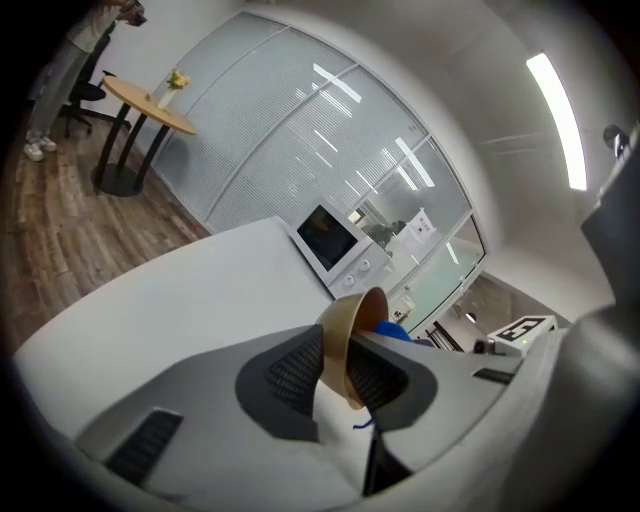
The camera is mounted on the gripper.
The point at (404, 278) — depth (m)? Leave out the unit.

1.76

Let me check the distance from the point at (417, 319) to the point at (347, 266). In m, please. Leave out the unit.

2.36

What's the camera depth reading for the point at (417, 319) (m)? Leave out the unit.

2.12

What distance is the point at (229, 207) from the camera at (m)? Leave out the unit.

1.26

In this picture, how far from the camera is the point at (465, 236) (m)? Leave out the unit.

1.75

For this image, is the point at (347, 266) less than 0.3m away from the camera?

no

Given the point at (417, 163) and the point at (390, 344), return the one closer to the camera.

point at (390, 344)

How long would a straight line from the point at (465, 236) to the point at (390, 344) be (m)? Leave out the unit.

2.60

